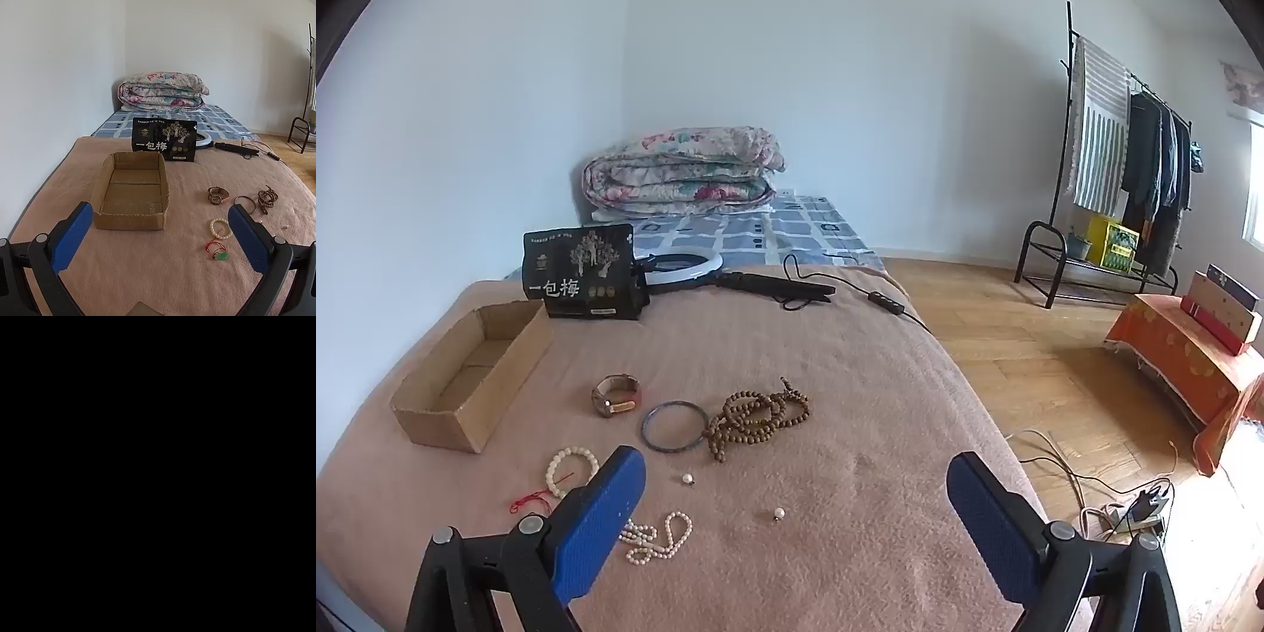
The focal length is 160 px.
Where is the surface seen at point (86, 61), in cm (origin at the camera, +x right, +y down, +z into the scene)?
(-37.9, -50.8, 69.1)

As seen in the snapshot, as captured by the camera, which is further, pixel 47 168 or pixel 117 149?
pixel 117 149

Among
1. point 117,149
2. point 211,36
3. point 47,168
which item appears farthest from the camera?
point 211,36

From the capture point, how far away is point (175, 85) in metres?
1.19

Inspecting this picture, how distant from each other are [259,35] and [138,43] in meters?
1.47

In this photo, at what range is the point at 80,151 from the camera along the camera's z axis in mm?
648

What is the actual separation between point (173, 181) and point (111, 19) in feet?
4.19

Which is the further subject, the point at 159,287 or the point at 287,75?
the point at 287,75

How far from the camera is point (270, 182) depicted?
0.48m

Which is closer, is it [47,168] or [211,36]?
[47,168]

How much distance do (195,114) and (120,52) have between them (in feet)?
3.04

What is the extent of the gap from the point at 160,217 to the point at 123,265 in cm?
12.5

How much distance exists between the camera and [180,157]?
1.968ft

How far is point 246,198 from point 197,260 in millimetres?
252

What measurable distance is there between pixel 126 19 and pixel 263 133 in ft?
7.29

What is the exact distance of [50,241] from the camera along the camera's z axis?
0.06 meters

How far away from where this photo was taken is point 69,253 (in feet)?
0.23

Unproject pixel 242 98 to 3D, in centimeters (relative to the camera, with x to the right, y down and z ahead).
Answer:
(102.3, -71.6, 169.7)

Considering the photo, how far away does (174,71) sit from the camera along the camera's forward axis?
62.59 inches

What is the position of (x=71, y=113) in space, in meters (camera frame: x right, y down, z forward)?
(-0.387, -0.199, 0.645)

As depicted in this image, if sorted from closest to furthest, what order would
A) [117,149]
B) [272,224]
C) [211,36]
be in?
[272,224]
[117,149]
[211,36]

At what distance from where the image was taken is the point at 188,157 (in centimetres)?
59.7

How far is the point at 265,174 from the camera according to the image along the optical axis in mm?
529
